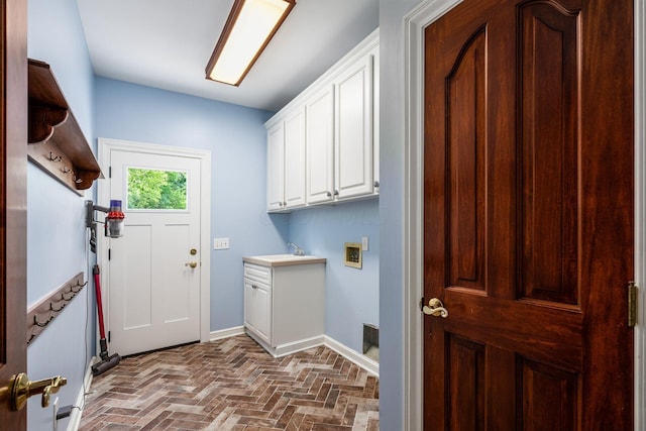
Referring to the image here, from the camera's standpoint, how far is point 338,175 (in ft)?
8.50

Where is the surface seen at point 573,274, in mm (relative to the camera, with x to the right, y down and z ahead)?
(777, 181, 955)

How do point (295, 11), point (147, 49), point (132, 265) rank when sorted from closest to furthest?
point (295, 11) → point (147, 49) → point (132, 265)

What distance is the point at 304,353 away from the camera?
3076 mm

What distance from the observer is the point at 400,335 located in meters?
1.49

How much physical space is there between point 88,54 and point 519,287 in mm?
3474

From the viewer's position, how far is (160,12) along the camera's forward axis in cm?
214

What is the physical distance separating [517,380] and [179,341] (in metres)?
3.25

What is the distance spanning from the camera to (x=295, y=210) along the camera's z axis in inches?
149

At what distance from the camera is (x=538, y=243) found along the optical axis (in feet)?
3.41

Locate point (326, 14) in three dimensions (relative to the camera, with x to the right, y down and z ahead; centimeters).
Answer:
(2, -139, 214)

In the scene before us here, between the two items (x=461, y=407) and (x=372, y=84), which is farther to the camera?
(x=372, y=84)

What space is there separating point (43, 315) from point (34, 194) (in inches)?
18.7

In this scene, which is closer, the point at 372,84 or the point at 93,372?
the point at 372,84

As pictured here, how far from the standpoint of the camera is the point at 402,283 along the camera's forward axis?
4.83 feet

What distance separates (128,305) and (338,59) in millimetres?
3123

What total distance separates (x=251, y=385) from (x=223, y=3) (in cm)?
281

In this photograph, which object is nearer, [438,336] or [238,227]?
[438,336]

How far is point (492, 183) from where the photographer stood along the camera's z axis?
1.16 m

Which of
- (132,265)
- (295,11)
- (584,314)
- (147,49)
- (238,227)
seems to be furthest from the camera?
(238,227)

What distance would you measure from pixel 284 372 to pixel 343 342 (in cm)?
66

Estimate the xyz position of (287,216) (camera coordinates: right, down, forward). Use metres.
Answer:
(-0.47, 0.01, 4.08)

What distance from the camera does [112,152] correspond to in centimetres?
304
